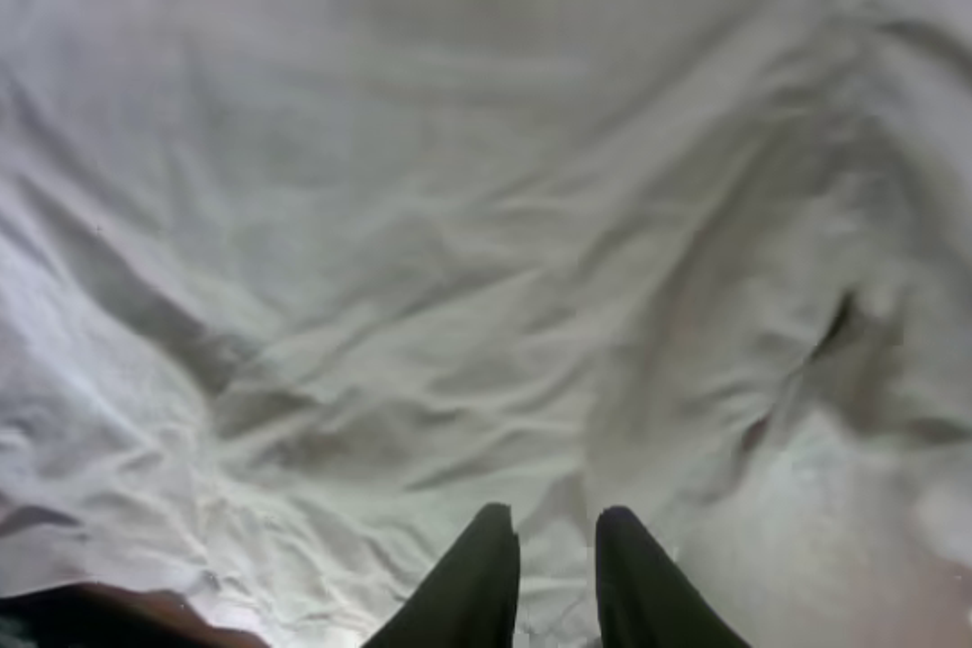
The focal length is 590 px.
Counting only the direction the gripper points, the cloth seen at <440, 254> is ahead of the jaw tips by 93 millimeters.
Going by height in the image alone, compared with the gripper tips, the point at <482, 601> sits lower.
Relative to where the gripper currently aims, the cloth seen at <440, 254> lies 34 millimeters left and 18 millimeters up.
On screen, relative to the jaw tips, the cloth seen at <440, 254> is higher.
